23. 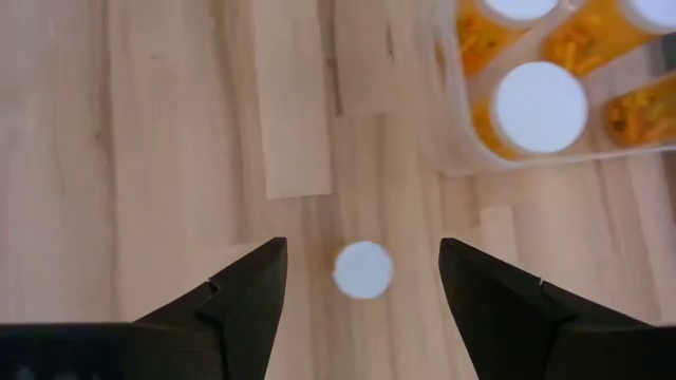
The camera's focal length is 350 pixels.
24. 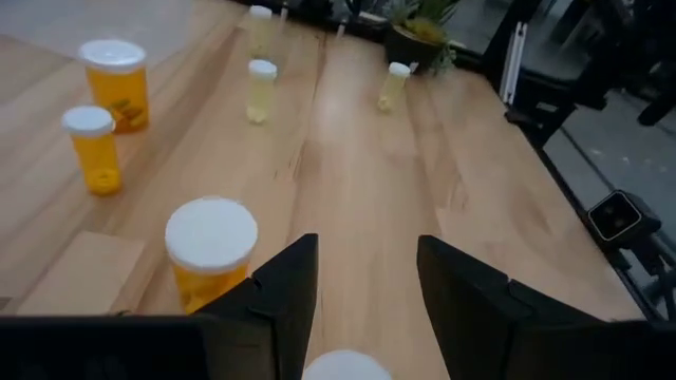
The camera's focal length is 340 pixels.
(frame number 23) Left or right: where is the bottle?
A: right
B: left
A

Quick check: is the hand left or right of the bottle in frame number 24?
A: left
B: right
B

